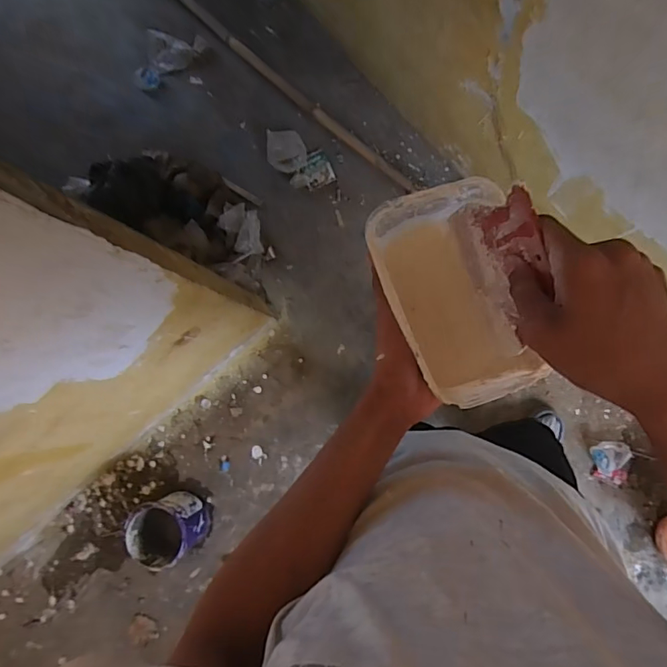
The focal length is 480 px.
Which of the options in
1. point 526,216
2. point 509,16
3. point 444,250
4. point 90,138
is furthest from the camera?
point 90,138

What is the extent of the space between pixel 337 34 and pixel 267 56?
0.246 meters

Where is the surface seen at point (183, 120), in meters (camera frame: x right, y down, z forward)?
(-0.492, -0.702, 1.563)

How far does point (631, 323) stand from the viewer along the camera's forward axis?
265mm

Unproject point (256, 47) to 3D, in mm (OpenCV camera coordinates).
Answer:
(-248, -922, 1534)

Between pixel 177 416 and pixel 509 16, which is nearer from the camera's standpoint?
pixel 509 16

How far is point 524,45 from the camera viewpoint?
82.4 cm

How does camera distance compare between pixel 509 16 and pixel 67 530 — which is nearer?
pixel 509 16

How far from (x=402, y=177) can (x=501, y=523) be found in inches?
48.66

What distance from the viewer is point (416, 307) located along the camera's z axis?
42.4 cm

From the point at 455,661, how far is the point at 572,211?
1.022m

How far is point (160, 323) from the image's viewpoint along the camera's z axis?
93.2 centimetres

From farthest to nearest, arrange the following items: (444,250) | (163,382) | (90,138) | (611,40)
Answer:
(90,138), (163,382), (611,40), (444,250)

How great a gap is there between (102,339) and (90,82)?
3.983ft

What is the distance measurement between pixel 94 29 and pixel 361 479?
192.0 centimetres

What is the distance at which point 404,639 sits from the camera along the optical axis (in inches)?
9.91

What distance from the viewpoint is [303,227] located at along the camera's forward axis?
1491mm

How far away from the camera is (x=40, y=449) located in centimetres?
100.1

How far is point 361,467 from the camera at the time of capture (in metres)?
0.400

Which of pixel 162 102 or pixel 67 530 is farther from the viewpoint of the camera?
pixel 162 102

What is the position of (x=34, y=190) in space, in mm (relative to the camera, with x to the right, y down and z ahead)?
(-350, -167, 556)

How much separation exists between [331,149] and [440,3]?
601mm

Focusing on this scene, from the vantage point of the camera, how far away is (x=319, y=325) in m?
1.452
